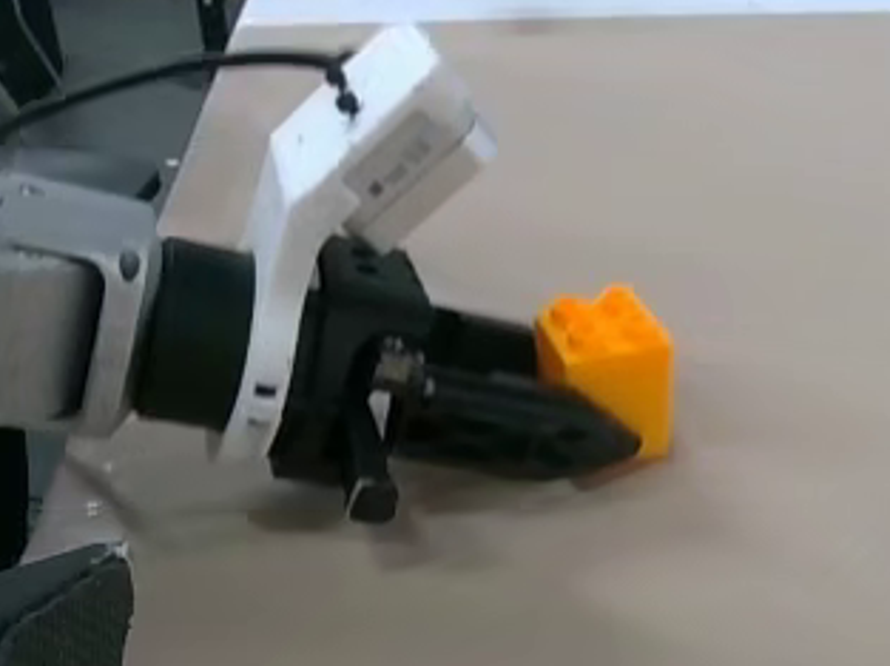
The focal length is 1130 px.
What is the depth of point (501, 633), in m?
0.274
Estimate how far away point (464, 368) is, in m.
0.309
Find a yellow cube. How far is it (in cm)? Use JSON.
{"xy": [615, 362], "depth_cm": 30.2}
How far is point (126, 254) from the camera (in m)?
0.256
